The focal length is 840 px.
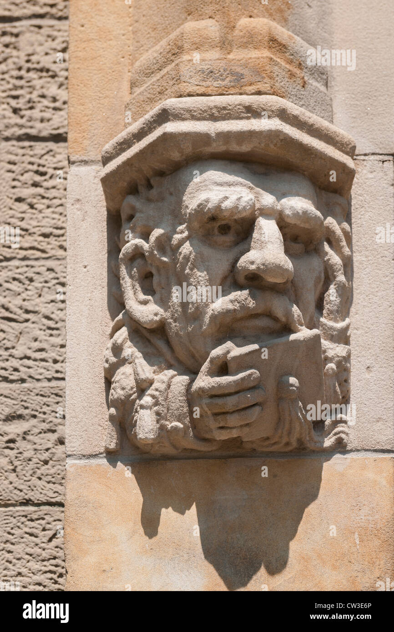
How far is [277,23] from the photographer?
279 centimetres

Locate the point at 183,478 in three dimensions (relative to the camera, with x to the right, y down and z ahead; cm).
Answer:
(-4, 51, 265)

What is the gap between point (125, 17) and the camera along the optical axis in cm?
308

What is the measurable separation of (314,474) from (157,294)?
748 millimetres

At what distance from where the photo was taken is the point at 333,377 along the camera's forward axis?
104 inches

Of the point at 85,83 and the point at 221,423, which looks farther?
the point at 85,83

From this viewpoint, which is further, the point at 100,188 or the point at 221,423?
the point at 100,188

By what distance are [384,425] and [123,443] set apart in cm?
84

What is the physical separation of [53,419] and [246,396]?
76cm

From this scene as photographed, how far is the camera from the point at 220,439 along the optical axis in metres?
2.54

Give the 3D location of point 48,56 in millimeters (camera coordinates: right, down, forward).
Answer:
(-544, -955, 3082)

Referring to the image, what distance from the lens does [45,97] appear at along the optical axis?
3.05m

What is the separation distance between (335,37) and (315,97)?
0.36 meters

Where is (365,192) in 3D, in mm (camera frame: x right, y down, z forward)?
(579, -425, 2891)

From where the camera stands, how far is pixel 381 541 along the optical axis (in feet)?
8.54

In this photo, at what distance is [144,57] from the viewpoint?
2.88m

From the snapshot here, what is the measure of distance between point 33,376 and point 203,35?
126 cm

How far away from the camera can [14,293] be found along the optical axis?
9.63 feet

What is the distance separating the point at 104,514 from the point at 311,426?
0.71 metres

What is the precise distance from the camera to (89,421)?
9.01ft

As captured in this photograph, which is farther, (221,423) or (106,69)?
(106,69)
